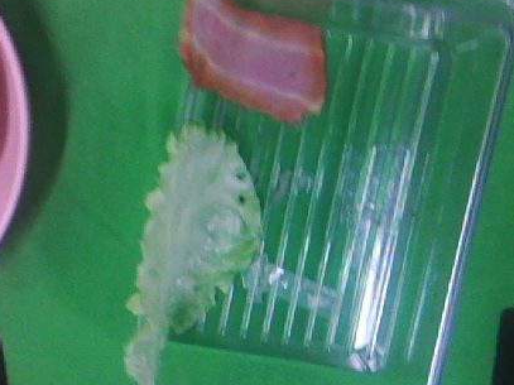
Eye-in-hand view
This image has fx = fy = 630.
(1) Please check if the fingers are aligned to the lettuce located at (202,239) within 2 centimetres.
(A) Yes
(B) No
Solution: B
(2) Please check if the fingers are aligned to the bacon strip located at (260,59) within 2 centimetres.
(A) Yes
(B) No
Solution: B
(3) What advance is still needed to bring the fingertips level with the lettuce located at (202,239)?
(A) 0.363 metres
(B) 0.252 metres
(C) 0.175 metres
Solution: C
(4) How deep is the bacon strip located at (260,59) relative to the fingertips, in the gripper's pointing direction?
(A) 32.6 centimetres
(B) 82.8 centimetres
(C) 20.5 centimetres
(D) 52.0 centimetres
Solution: C
